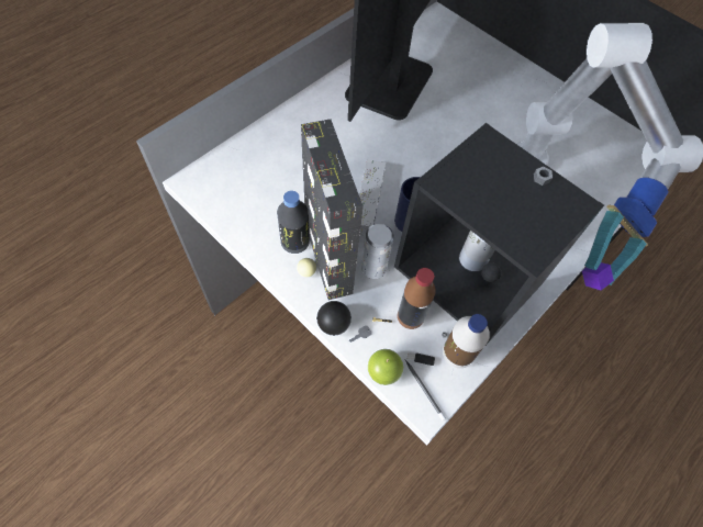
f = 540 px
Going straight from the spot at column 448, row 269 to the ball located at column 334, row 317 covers 28 centimetres.
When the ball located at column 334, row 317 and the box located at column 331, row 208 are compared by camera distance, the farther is the ball.
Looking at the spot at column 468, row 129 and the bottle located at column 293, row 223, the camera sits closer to the bottle located at column 293, row 223.
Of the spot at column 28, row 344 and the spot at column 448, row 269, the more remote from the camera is the spot at column 28, row 344.
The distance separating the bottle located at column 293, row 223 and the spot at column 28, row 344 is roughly 124 centimetres.
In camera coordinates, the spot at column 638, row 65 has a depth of 89 centimetres.
